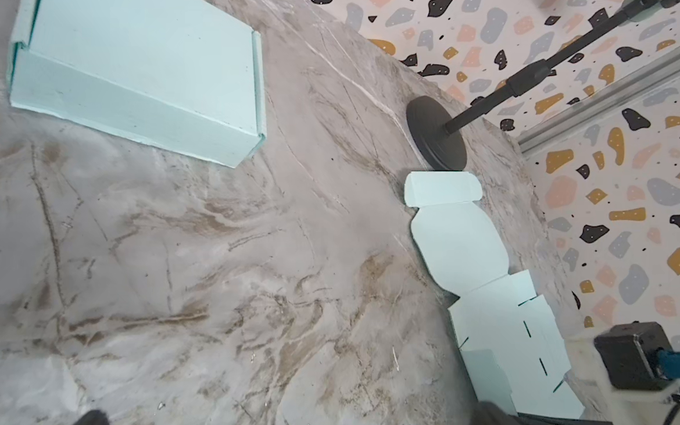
**Question:** Of pixel [171, 189] and pixel [472, 251], is the latter farther from the camera? True or false?
**Answer:** true

**Question:** Distance of pixel [42, 303] from the lens? Roughly is fine.
**Answer:** 18 cm

**Question:** Please tell me the depth of pixel [318, 103] as seen from the camera. Roughly is fine.
**Answer:** 41 cm

**Question:** How far apart, point to point, are pixel [413, 385] and pixel [110, 192]? Roughly is fine.
**Answer:** 28 cm

**Question:** I'm checking: pixel [413, 385] further than 20 cm from the camera? True or false?
**Answer:** true

